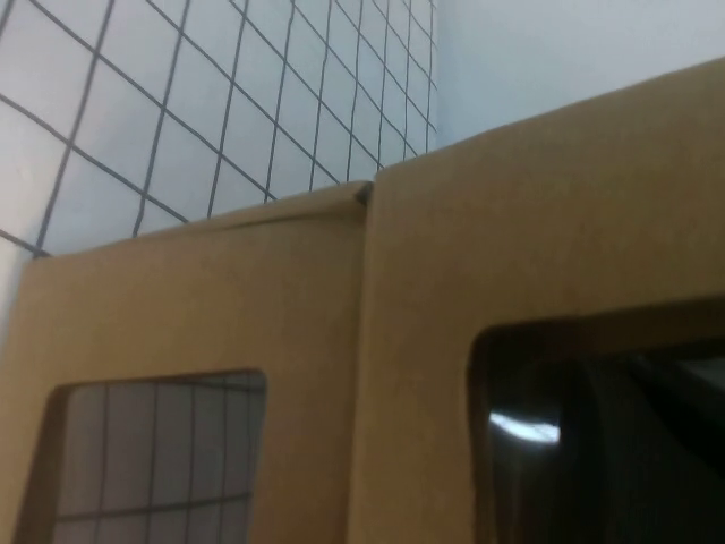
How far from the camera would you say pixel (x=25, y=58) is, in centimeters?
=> 26.2
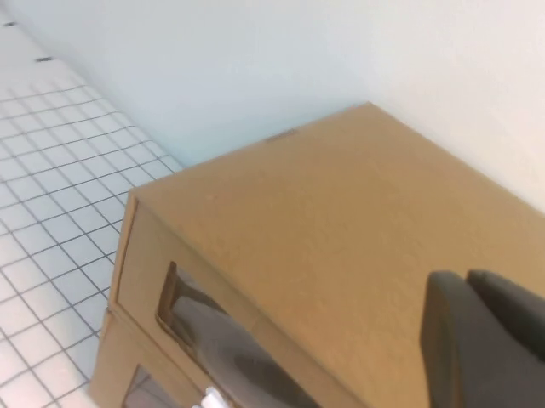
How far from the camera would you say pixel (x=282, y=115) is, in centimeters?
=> 73.3
